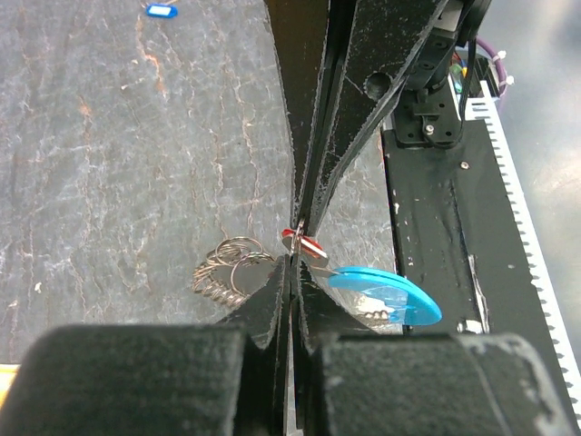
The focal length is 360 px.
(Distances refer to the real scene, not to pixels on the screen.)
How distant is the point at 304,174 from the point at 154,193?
292 millimetres

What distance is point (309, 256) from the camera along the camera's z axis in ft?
0.543

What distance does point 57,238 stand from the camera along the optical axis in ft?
1.215

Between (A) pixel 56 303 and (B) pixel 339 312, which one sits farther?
(A) pixel 56 303

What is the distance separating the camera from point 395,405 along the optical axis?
1.16 inches

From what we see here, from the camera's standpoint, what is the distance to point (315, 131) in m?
0.127

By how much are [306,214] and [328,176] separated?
23mm

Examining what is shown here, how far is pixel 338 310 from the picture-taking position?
91 millimetres

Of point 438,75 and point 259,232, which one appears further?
point 438,75

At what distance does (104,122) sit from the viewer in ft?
1.435

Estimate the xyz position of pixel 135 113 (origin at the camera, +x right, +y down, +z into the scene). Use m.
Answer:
(-0.199, -0.130, 0.439)

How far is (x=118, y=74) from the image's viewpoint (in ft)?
1.557

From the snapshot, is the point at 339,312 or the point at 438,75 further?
the point at 438,75

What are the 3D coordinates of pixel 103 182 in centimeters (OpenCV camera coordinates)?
(-21.7, -4.1, 39.7)

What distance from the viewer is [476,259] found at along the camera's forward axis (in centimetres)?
32.6

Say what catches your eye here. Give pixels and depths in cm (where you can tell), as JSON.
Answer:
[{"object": "coil", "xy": [228, 269]}, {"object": "blue strip", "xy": [386, 292], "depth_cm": 17.6}]

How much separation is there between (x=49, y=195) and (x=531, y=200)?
0.511 m

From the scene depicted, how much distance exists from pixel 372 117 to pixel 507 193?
0.982ft
